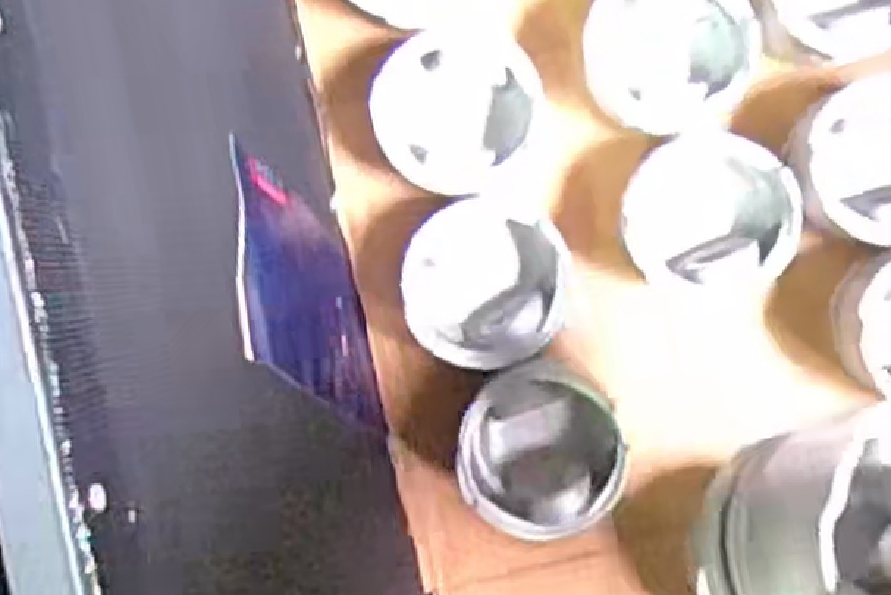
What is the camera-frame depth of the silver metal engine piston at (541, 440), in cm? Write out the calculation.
Edges: (540, 359), (540, 542)
Actual span parallel to the image plane ≈ 12.0 cm
Apparent span = 542 − 359 = 183 px
Focal length ≈ 1130 px
Depth = focal length × actual span / apparent span = 1130 × 12.0 / 183 = 74.1 cm
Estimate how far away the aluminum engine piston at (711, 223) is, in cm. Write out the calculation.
Edges: (620, 213), (803, 213)
Actual span parallel to the image plane ≈ 11.9 cm
Apparent span = 803 − 620 = 183 px
Depth = focal length × actual span / apparent span = 1130 × 11.9 / 183 = 73.5 cm
